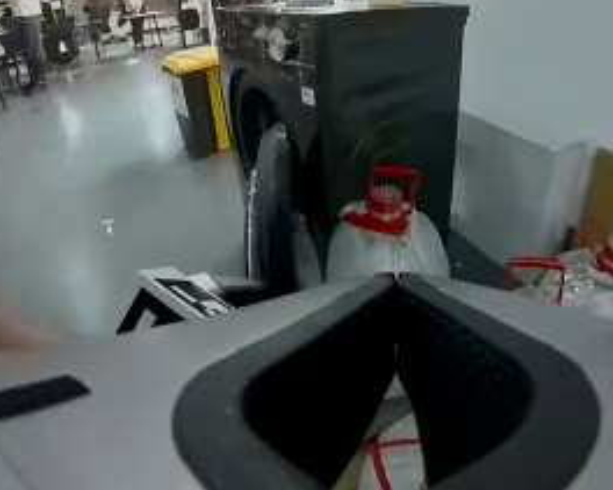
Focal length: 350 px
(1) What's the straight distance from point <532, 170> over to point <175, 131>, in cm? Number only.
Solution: 228.6
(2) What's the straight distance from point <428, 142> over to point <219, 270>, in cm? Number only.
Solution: 89.5
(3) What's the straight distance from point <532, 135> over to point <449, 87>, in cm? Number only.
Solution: 43.5
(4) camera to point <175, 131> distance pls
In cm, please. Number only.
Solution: 240.5
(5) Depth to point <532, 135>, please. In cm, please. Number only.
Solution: 99.3
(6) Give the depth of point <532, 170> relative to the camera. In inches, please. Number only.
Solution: 32.9
